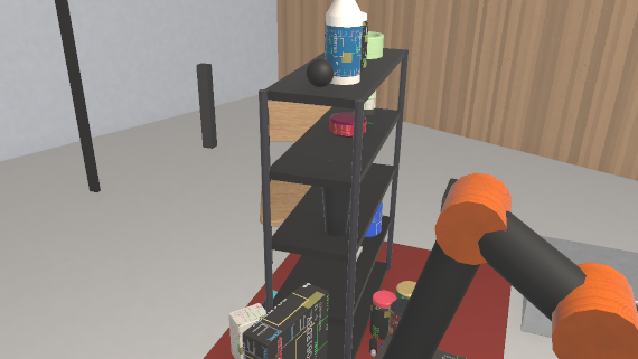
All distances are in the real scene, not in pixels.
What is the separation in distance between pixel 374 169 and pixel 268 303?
49.9 centimetres

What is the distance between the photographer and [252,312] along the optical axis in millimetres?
1255

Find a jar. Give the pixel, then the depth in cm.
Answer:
(381,313), 131.3 cm

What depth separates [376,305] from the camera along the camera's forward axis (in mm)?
1316

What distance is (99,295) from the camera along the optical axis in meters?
2.558

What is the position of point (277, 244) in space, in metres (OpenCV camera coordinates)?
(-0.085, 0.133, 1.123)

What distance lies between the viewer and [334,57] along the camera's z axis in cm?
103.2

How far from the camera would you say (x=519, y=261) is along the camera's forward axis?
69.9 centimetres

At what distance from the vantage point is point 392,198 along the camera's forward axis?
1.545 m

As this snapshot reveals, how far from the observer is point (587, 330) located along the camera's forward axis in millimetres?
617

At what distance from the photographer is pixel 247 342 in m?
0.934

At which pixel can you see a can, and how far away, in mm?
(344,124), 1234 mm

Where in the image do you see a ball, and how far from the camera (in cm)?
(319, 73), 99.5 cm

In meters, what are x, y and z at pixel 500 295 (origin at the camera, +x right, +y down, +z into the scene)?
(0.512, 0.327, 1.521)
